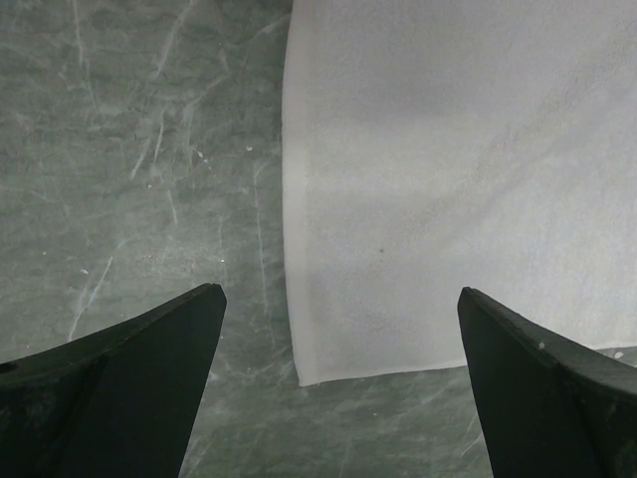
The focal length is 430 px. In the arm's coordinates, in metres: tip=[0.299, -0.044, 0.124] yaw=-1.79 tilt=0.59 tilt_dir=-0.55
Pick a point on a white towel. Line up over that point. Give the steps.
White towel: pixel (532, 158)
Going straight down, the gripper lands at: (306, 207)
Error right in the image ≈ 0.149 m
Error up in the image ≈ 0.027 m
Image right, in the arm's axes = (cos(yaw), sin(yaw)) = (cos(-1.79), sin(-1.79)) = (-0.217, -0.976)
Image up, in the arm's axes = (-sin(yaw), cos(yaw)) = (0.976, -0.217)
Move = error right · image right + error up · image up = 0.149 · (-0.217, -0.976) + 0.027 · (0.976, -0.217) = (-0.006, -0.151) m
Target = tip + move = (0.299, -0.044) + (-0.006, -0.151) = (0.293, -0.195) m
Length of the move = √((-0.006)² + (-0.151)²) = 0.151 m
Lined up already (within 0.02 m)? 0.151 ≥ 0.02, so no
